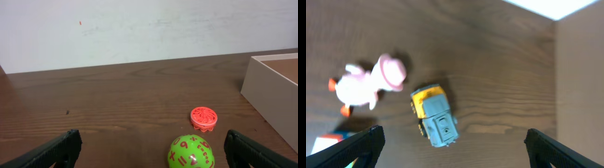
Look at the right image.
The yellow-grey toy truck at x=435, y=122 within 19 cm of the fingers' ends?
yes
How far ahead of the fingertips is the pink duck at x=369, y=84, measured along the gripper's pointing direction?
14.2 cm
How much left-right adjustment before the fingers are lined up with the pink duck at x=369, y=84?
13.4 cm to the left
